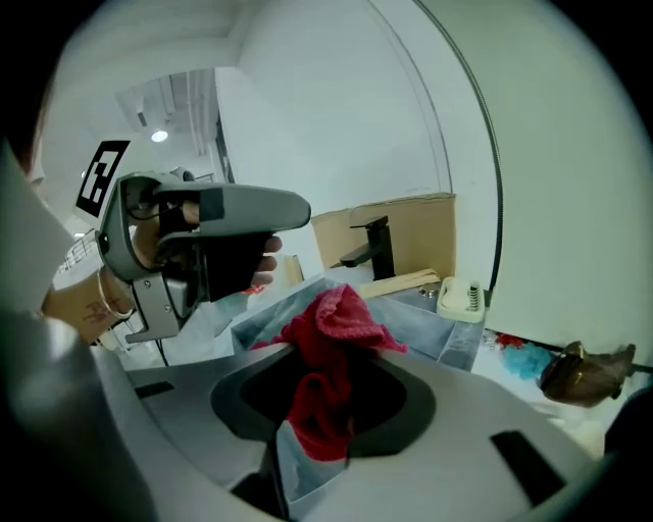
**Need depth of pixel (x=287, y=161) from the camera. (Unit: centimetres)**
About 72.5 cm.

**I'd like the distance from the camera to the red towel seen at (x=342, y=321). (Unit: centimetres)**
About 9.8 cm.

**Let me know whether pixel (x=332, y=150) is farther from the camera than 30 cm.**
Yes.

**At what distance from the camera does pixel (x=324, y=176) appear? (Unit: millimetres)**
About 571 mm.

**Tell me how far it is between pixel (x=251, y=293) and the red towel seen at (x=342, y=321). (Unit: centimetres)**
About 95.3 cm.

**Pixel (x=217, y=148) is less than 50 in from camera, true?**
No.

